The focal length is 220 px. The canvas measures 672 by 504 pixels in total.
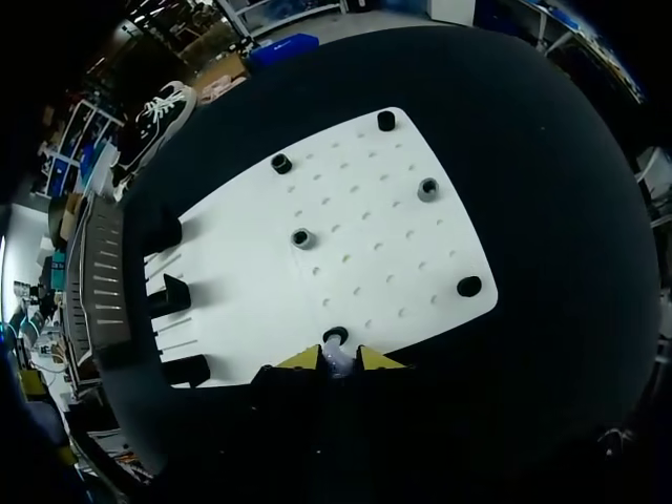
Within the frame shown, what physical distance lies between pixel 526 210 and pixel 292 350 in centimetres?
18.8

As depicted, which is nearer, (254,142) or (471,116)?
(471,116)

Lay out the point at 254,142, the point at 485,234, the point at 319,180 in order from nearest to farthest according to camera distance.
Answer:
the point at 485,234 → the point at 319,180 → the point at 254,142

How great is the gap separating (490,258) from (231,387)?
0.213m

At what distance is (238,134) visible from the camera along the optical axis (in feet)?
0.579

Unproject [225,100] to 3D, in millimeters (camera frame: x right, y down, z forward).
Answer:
(-149, -210, 198)

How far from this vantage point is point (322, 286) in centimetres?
13.2

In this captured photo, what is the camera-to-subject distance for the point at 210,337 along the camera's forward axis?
0.484ft

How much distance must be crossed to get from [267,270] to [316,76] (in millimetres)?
202

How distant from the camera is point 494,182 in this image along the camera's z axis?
12.0 centimetres

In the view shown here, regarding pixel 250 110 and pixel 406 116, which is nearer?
pixel 406 116

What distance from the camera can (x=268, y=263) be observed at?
142mm

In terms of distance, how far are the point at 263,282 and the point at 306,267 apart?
0.107ft

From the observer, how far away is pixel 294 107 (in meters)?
0.165

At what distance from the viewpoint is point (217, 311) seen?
0.148 meters

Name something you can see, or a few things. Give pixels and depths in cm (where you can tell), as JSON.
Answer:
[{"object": "tiny white earbud", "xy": [338, 365]}, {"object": "white board", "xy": [389, 242], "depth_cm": 12.6}]

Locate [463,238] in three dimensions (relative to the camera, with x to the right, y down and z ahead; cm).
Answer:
(7.3, -1.5, 11.6)

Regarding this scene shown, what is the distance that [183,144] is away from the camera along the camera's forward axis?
0.205 m
